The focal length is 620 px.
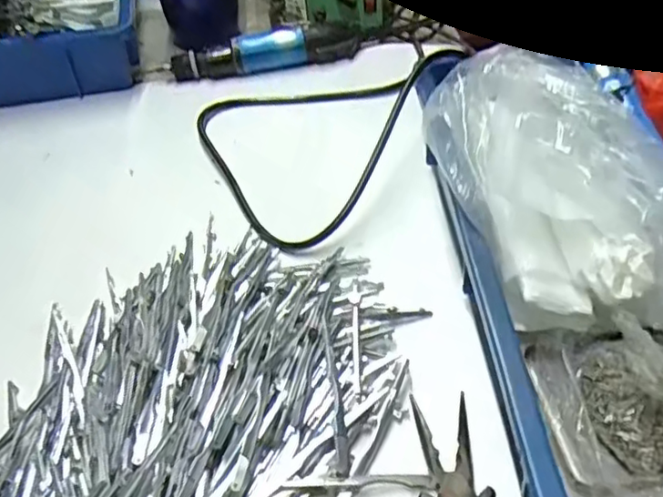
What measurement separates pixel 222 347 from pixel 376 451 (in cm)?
11.8

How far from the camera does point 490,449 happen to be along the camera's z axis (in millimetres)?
389

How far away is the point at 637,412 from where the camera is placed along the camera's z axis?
1.132ft

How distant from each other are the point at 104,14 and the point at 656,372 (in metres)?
0.614

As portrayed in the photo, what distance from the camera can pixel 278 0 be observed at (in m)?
0.717

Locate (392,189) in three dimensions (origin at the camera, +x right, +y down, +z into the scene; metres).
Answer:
(0.055, -0.052, 0.551)

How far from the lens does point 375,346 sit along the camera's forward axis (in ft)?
1.383

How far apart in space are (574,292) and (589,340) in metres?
0.039

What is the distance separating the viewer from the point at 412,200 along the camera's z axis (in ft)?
1.781

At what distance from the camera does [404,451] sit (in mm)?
386

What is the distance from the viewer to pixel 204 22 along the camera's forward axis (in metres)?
0.692

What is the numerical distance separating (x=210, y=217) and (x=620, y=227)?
0.318 metres

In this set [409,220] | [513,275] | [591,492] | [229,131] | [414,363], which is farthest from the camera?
[229,131]

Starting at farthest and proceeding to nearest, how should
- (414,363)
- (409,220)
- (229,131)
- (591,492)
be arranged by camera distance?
(229,131) → (409,220) → (414,363) → (591,492)

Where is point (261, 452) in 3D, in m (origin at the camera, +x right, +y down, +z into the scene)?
(-0.041, 0.120, 0.362)

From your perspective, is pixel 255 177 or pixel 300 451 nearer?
pixel 300 451

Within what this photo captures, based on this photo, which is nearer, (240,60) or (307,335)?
(307,335)

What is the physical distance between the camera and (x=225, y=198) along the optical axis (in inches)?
21.26

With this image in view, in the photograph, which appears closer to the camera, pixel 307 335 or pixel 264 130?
pixel 307 335

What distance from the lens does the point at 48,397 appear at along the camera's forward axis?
1.305 ft

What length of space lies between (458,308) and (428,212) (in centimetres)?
10.9

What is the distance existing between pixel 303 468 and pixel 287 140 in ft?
1.209

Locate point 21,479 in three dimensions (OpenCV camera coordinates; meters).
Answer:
(-0.180, 0.134, 0.359)
